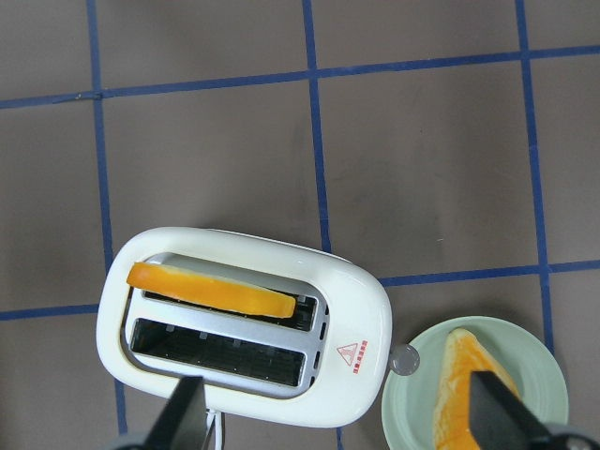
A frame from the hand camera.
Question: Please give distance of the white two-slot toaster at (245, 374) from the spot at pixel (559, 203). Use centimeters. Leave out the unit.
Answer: 38.9

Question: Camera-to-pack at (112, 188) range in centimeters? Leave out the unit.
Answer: Not visible

